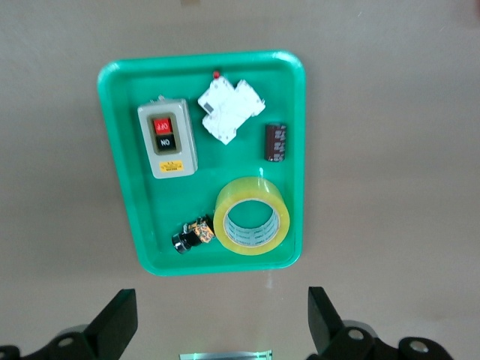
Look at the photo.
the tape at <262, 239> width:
108 mm
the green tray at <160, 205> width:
262 mm
